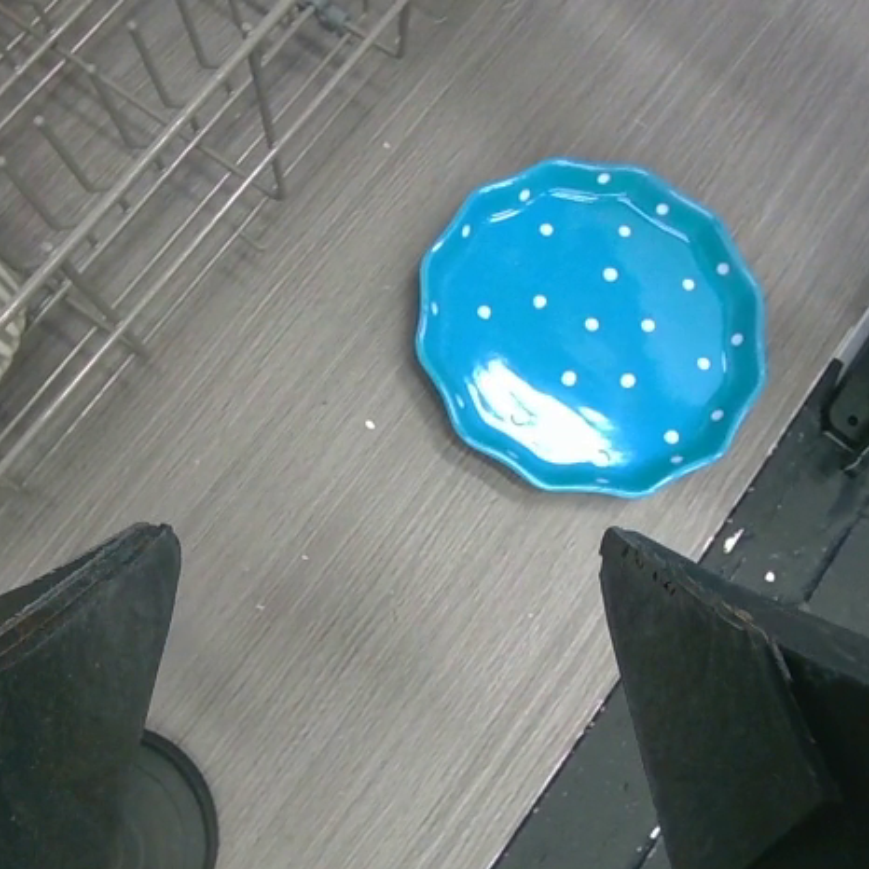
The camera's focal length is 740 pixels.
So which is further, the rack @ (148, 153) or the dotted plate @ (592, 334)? the dotted plate
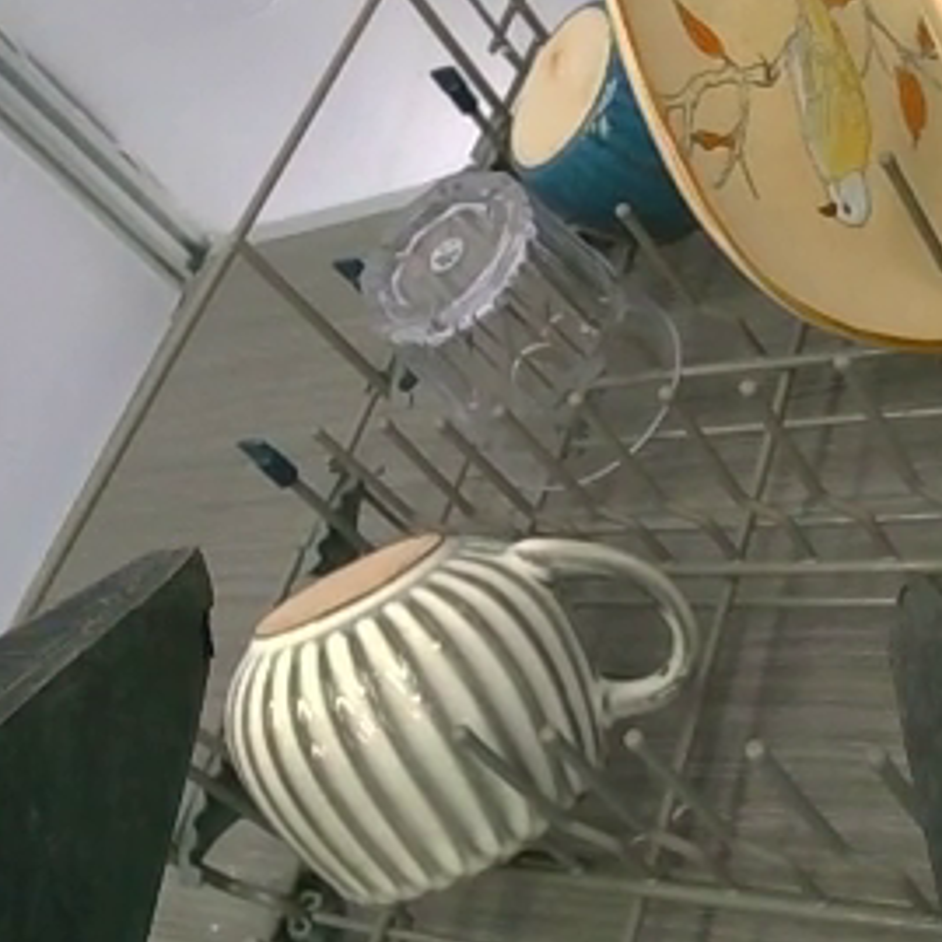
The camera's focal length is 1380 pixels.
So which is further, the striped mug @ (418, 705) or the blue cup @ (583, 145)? the blue cup
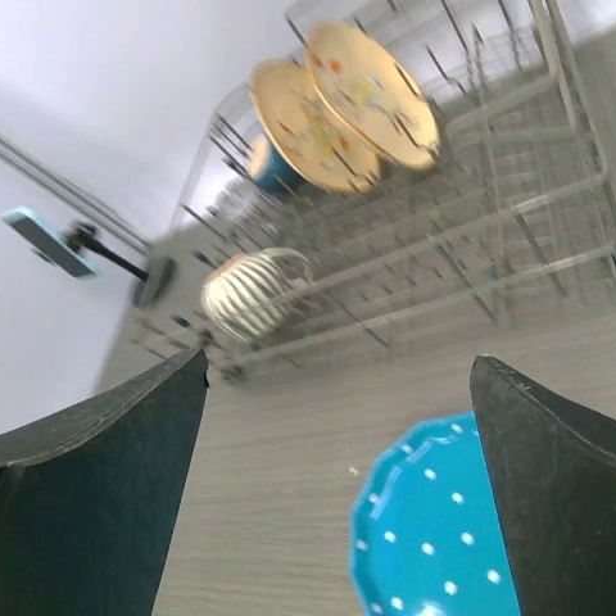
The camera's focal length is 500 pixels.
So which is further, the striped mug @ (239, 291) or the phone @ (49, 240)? the phone
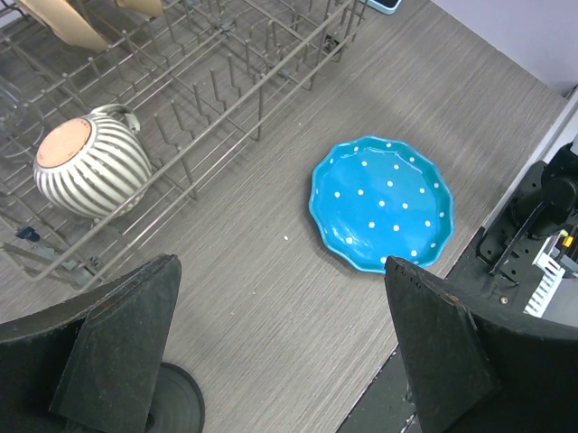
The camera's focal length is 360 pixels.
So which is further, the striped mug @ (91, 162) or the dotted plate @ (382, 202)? the dotted plate
